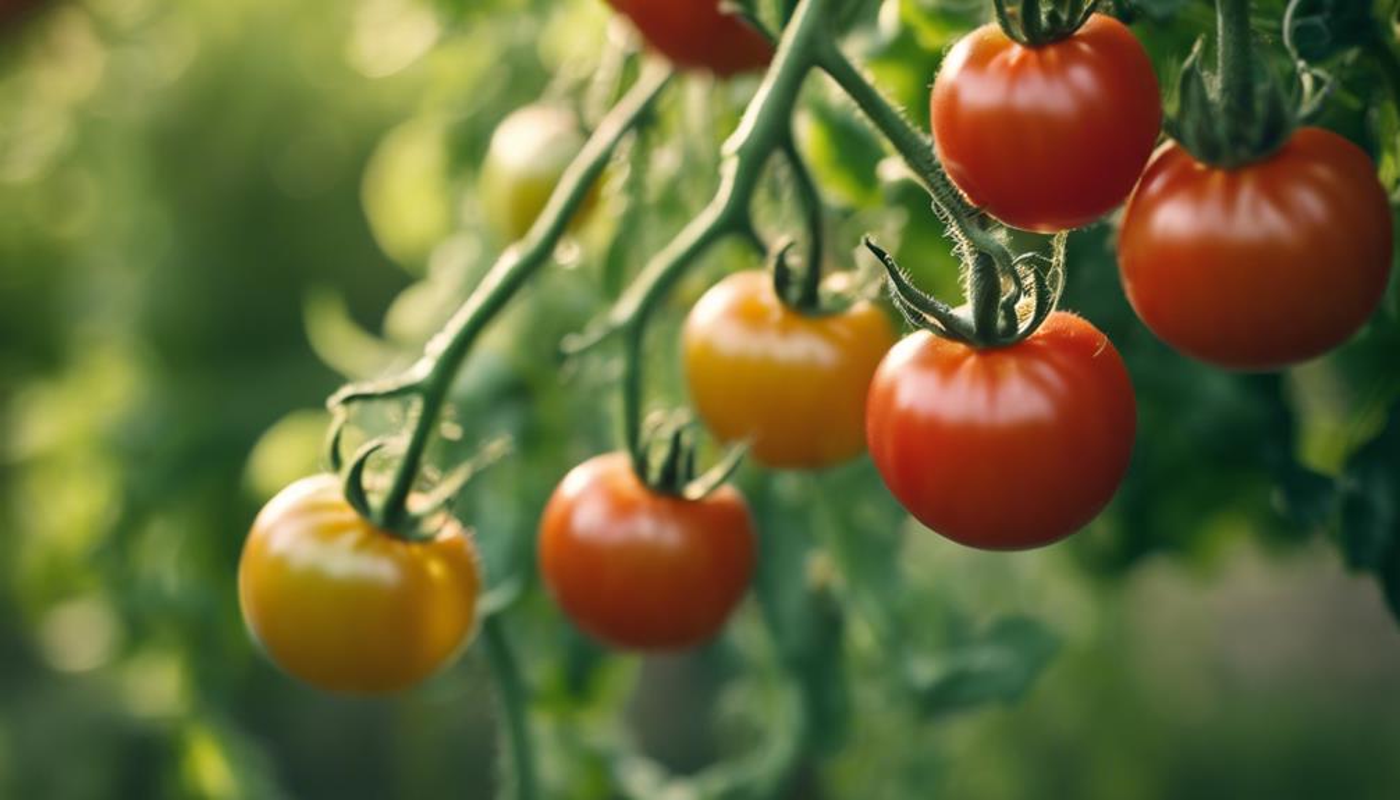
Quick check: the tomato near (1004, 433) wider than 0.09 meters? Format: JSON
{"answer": false}

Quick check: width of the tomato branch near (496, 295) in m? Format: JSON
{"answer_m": 0.006}

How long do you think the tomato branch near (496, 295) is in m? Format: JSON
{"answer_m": 0.101}

